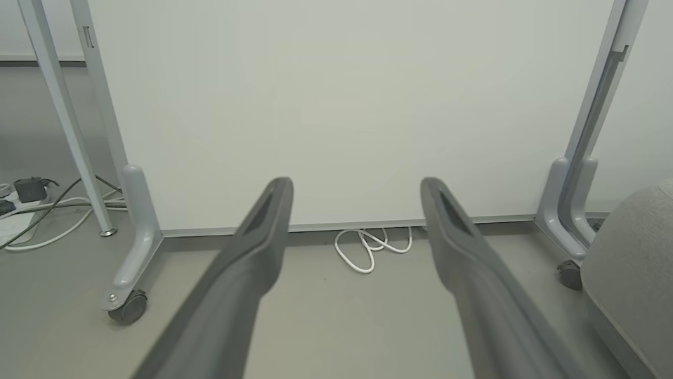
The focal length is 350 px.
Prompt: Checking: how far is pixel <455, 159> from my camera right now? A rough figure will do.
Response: About 759 mm

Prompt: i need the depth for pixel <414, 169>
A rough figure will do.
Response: About 769 mm

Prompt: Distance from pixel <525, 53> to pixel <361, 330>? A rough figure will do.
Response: About 639 mm

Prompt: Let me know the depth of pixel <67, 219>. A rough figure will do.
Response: About 992 mm

